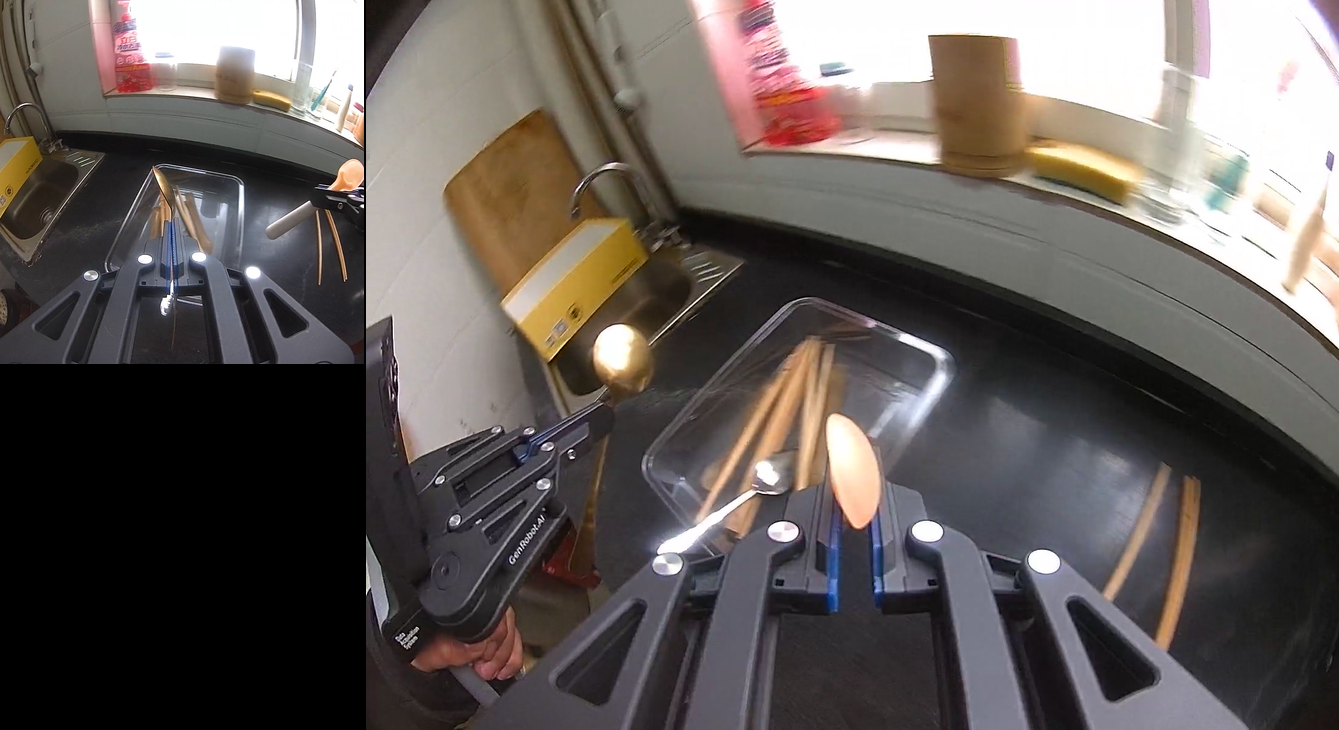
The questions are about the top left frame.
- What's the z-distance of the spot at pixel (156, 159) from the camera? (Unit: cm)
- Around 49.1 cm.
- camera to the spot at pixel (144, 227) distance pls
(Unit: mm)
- Maybe 334 mm.
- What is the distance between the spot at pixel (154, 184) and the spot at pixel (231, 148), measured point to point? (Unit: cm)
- I'd say 24.0 cm.
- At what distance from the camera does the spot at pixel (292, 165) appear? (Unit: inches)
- It's 16.9 in away.
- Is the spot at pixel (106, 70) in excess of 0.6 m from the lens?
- Nope.
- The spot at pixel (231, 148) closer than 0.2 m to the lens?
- Nope.
